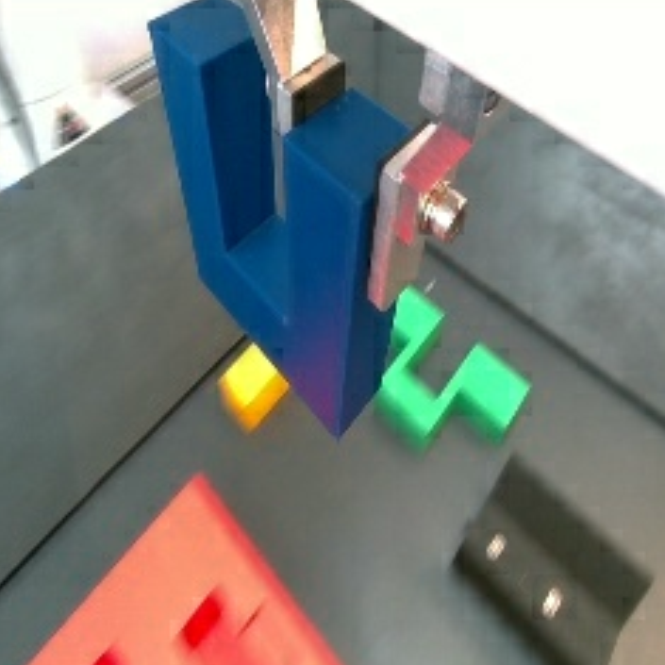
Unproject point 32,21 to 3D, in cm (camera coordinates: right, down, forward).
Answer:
(-30.1, -23.5, 43.1)

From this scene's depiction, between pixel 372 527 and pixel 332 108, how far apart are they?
31.7 cm

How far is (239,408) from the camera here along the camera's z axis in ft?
1.423

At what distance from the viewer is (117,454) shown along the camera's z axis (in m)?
0.416

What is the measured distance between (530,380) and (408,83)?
0.321m

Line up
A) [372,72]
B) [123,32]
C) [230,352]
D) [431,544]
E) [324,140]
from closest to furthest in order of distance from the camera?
[324,140]
[431,544]
[230,352]
[372,72]
[123,32]

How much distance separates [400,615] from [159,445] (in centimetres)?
25.3

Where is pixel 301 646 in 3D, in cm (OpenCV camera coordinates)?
(-2.1, 16.2, 30.3)

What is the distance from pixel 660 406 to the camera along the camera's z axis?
0.446m

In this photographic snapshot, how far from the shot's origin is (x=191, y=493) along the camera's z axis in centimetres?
35.4

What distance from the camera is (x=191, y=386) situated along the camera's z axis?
459 millimetres

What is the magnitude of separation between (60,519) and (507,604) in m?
0.382

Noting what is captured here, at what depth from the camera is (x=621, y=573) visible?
1.157ft

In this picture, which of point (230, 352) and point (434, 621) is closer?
point (434, 621)

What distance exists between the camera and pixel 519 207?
1.681 feet

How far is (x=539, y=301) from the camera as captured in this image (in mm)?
499

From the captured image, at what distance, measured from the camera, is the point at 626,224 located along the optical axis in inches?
18.22

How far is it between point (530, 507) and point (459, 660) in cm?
11.3

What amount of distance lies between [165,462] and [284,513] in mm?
124

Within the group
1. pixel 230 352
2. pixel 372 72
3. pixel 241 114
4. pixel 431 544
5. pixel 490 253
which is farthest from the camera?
pixel 372 72

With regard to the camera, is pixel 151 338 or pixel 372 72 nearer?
pixel 151 338

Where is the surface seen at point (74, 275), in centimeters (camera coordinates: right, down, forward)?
(-23.7, -3.9, 39.8)
